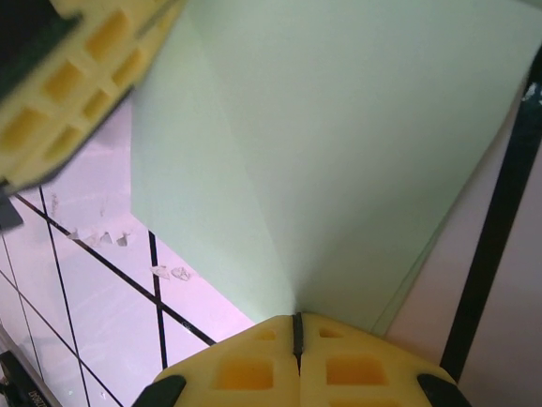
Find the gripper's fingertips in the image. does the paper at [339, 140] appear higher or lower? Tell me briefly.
The paper at [339, 140] is higher in the image.
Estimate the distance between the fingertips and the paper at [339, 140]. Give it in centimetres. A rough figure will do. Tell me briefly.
5 centimetres, roughly.
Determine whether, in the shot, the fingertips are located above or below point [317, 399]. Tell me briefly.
The fingertips appear above point [317, 399] in the shot.
